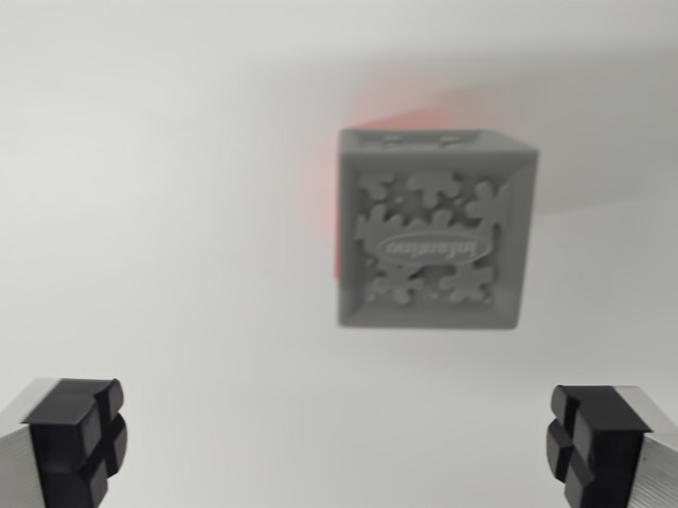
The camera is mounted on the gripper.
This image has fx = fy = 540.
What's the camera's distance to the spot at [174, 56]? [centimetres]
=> About 23.9 cm
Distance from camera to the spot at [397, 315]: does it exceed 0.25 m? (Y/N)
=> N
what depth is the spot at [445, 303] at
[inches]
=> About 6.3 in
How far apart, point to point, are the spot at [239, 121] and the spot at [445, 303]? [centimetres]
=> About 13.9 cm
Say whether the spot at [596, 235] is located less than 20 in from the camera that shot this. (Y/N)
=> Y
